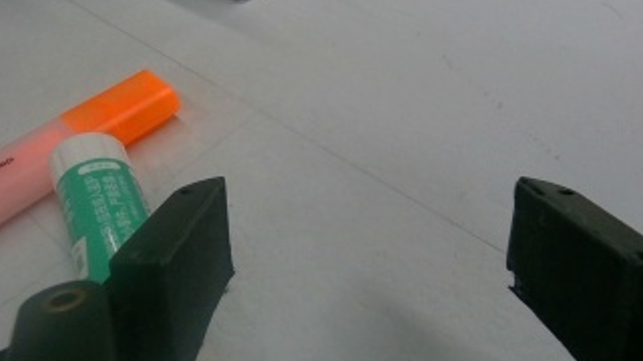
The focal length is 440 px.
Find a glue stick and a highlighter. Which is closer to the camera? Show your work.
Glue stick: at (97, 205), depth ≈ 12.9 cm
Highlighter: at (35, 157), depth ≈ 15.3 cm
Compare the depths: 12.9 < 15.3
Answer: glue stick
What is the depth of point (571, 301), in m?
0.077
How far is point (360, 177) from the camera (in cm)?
17.0
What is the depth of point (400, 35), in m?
0.231
